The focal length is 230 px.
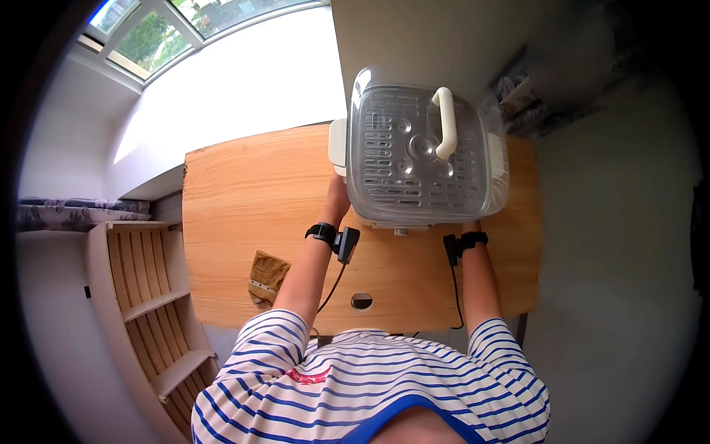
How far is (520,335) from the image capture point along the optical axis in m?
1.305

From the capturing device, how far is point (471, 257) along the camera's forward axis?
1.424ft

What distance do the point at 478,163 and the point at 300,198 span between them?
436 mm

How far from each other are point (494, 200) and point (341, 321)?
1.700 ft

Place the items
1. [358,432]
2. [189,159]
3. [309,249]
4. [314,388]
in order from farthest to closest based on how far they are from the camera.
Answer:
[189,159], [309,249], [314,388], [358,432]

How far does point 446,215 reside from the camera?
32.9cm

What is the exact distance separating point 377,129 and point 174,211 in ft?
5.346

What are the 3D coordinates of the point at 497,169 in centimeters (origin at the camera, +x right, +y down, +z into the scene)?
(21.8, -11.0, 30.9)

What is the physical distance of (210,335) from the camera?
1385 mm

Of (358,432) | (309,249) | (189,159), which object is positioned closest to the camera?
(358,432)

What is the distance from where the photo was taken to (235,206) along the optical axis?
57.2cm

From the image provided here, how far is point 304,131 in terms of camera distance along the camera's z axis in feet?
1.895

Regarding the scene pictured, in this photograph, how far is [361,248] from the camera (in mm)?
583

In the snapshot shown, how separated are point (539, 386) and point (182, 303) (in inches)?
85.86

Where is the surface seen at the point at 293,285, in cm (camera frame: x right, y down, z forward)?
(-11.5, 7.9, 36.2)

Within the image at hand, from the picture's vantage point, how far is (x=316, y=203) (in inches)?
23.08

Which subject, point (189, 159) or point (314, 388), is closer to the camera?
point (314, 388)

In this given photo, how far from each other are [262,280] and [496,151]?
63.7 cm

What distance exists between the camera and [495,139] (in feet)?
1.013

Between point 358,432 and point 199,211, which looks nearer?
point 358,432

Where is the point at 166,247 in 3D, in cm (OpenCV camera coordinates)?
(-154.6, 7.2, 129.7)

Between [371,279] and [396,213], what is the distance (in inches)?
12.26
